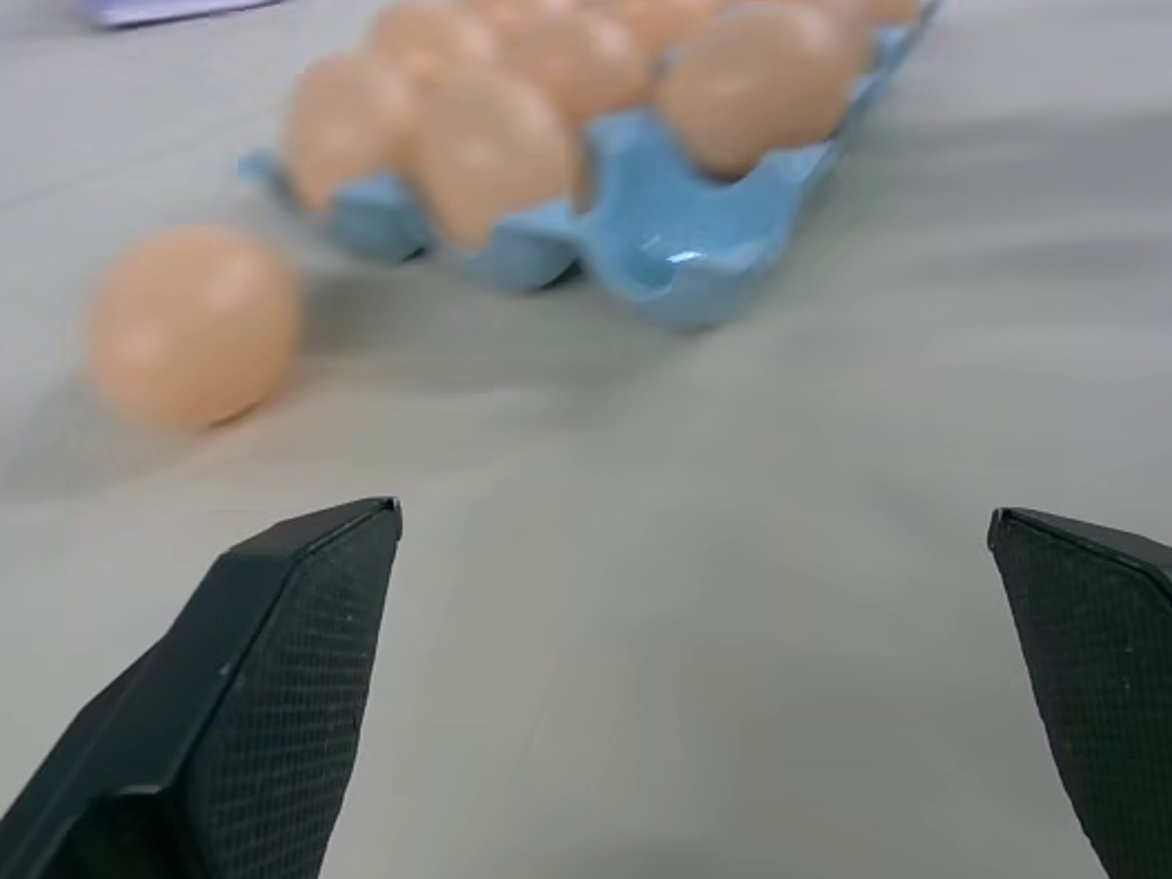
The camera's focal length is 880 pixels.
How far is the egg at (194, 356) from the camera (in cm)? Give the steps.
Real size ≈ 4.4 cm
Endpoints: (194, 225), (194, 430)
Apparent size = 430 - 225 = 205 px
Distance from the camera = focal length · real size / apparent size = 880 · 4.4 / 205 = 18.9 cm
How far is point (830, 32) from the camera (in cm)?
24.2
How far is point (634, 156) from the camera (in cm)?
21.1
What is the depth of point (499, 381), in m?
0.207
